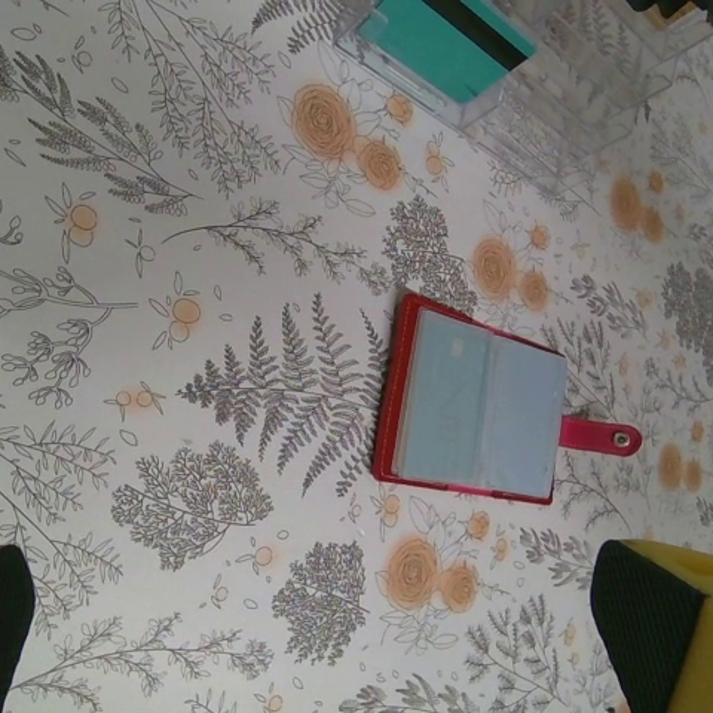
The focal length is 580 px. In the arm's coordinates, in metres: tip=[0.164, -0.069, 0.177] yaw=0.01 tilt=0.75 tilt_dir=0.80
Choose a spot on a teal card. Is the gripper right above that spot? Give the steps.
Teal card: at (435, 36)
Going straight down, the gripper lands at: (81, 465)
Offset right in the picture ~ 0.172 m
Offset up in the picture ~ 0.216 m
Picture right, in the arm's axes = (cos(yaw), sin(yaw)) = (cos(0.01), sin(0.01)) = (1.000, 0.010)
Picture up, in the arm's axes = (-sin(yaw), cos(yaw)) = (-0.010, 1.000)
Move = offset right * picture right + offset up * picture up = 0.172 * (1.000, 0.010) + 0.216 * (-0.010, 1.000) = (0.170, 0.218) m
Goal = tip + move = (0.164, -0.069) + (0.170, 0.218) = (0.334, 0.149) m
Length of the move = sqrt(0.170**2 + 0.218**2) = 0.276 m
Lined up (within 0.02 m)? 0.276 >= 0.02, so no
